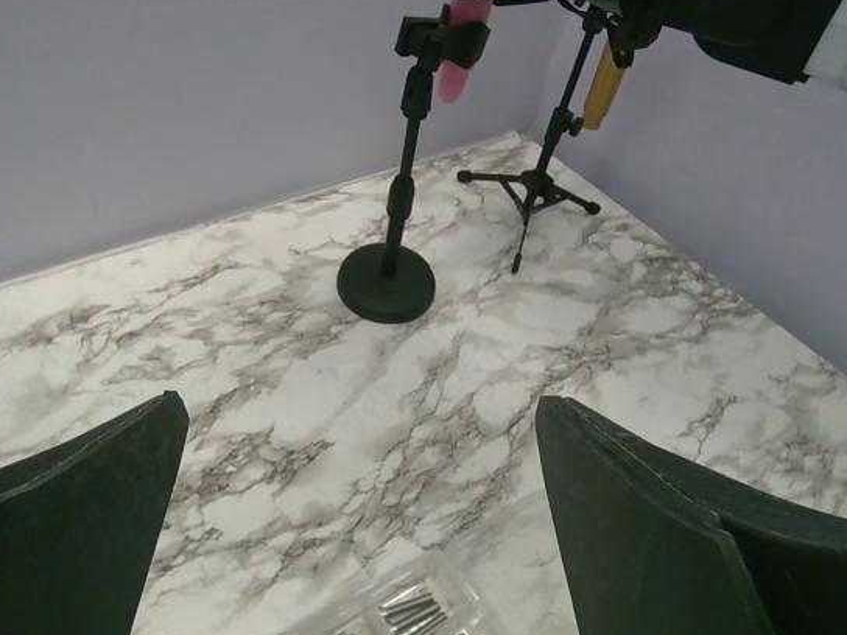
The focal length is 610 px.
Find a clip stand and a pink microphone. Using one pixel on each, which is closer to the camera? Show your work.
Clip stand: pixel (383, 279), depth ≈ 67.6 cm
Pink microphone: pixel (474, 10), depth ≈ 46.3 cm
Depths: 46.3 < 67.6
Closer: pink microphone
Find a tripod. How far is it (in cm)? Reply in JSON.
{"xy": [544, 193], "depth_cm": 77.2}
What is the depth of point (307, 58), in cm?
66.8
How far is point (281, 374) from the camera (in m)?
0.593
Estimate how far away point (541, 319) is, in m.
0.690
